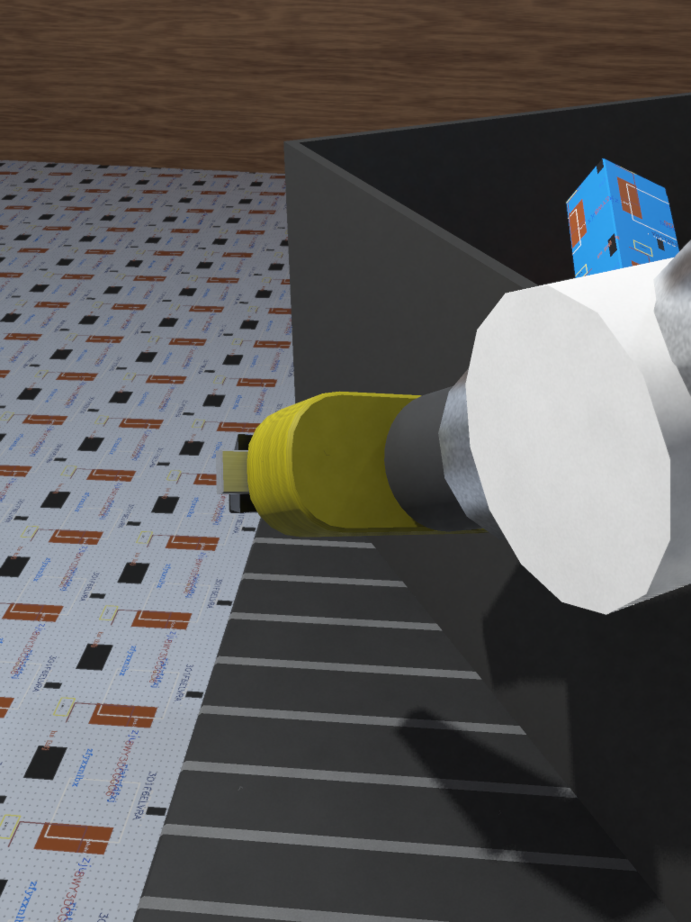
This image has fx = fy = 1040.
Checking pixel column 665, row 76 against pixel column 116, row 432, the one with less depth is pixel column 116, row 432.
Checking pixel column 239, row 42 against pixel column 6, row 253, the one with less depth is pixel column 6, row 253.
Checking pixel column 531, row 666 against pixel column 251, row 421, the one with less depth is pixel column 531, row 666.
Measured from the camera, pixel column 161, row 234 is 3.15 metres away.
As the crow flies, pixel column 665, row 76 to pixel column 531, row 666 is 3.21 metres.
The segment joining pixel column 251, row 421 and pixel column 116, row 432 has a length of 0.27 metres.
